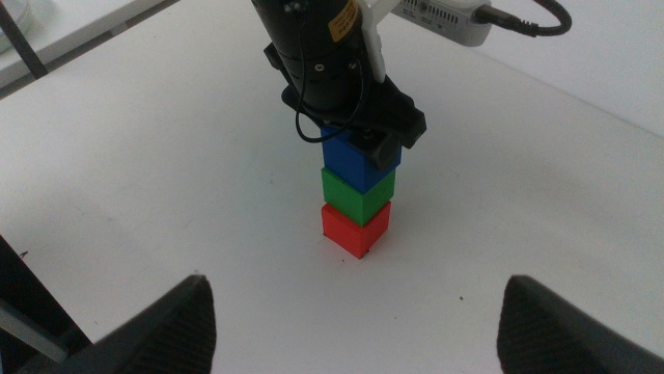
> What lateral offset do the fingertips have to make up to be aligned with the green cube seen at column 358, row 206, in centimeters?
right 1.7
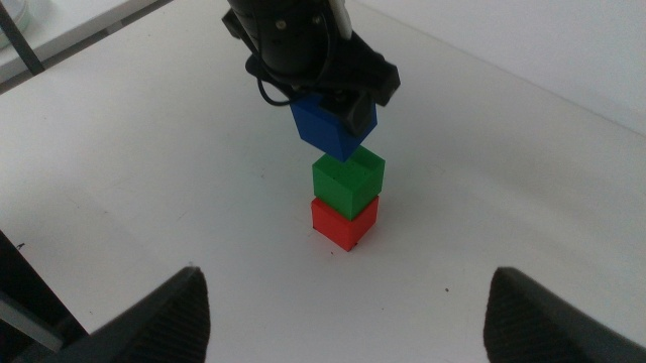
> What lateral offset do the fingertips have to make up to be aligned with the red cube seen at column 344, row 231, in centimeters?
right 1.6
